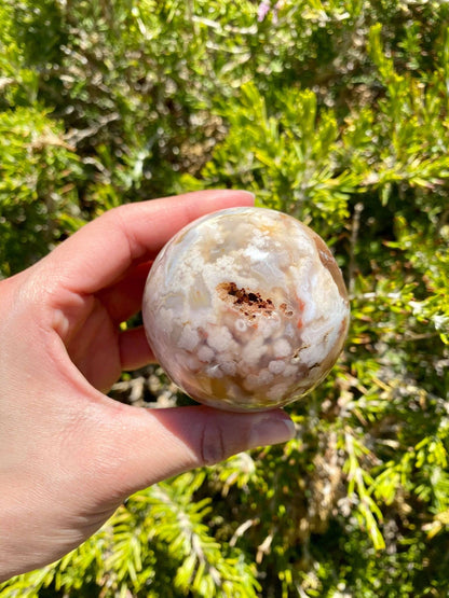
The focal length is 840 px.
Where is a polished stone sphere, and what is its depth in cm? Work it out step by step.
Location: (246, 309)
Opposite edges: (162, 249), (328, 370)
Size in the image = √((328 − 162)² + (370 − 249)²) = 205 px
Real size ≈ 6.5 cm
Depth = focal length × real size ÷ size in the image = 840 × 6.5 ÷ 205 = 26.6 cm
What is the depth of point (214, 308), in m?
0.26
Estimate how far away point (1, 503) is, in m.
0.30
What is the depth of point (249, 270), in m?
0.26
